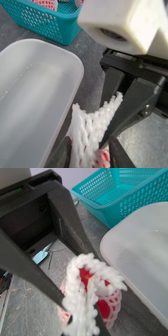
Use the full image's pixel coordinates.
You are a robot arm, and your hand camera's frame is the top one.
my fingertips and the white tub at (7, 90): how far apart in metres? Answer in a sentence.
The fingertips are 0.215 meters from the white tub at (7, 90).

